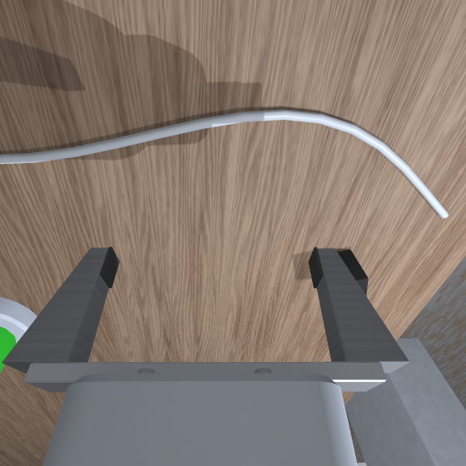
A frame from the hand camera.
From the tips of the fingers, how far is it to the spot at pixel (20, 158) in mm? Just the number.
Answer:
169
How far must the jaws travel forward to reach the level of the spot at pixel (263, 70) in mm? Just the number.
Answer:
124
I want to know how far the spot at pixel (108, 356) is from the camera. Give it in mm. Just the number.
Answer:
378
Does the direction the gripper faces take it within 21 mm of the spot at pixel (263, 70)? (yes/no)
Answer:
No.
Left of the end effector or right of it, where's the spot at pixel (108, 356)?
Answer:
left
